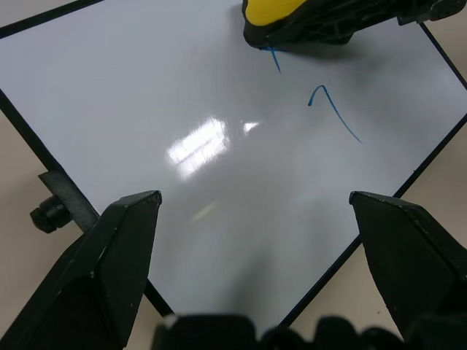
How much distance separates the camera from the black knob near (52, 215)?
11 cm.
